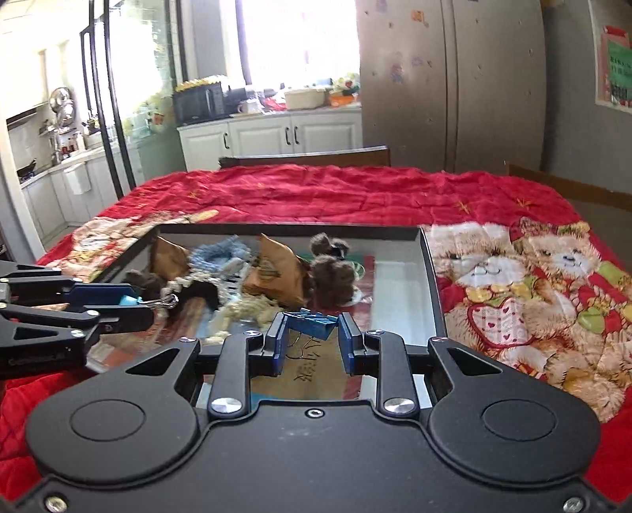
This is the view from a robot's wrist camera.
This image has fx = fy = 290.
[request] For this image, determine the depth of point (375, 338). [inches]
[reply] 3.8
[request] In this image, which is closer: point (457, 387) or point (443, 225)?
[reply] point (457, 387)
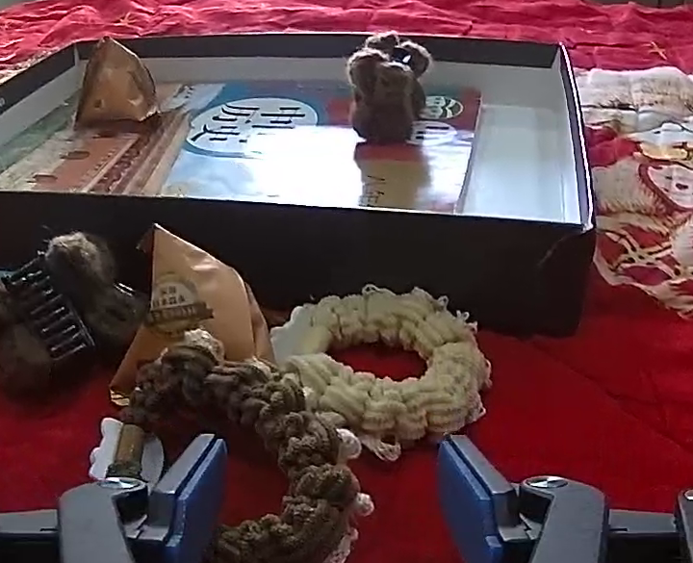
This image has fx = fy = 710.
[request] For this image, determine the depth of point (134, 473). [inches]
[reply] 7.0
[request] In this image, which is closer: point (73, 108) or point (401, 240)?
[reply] point (401, 240)
